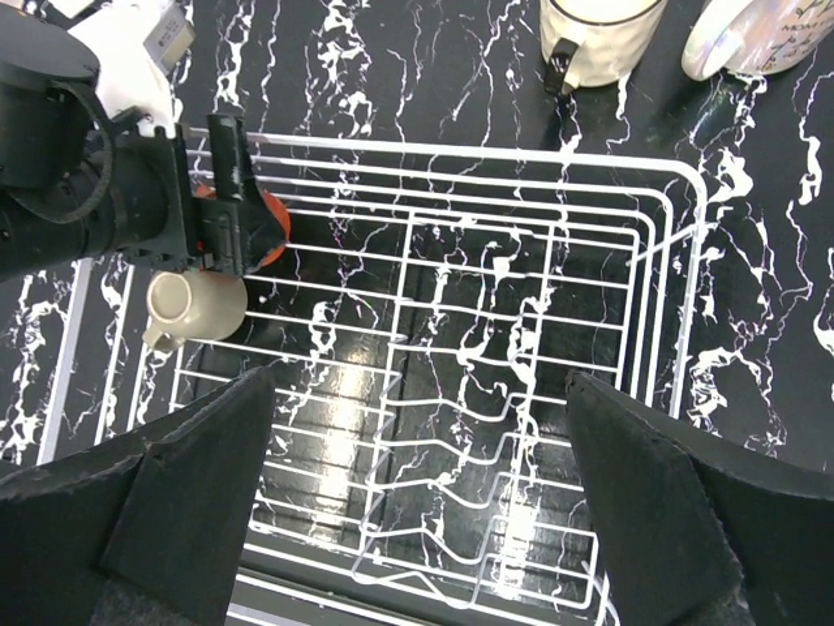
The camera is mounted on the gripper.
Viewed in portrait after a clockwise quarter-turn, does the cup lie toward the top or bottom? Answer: Top.
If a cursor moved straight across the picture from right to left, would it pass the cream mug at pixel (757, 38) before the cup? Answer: Yes.
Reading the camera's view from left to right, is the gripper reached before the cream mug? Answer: Yes.
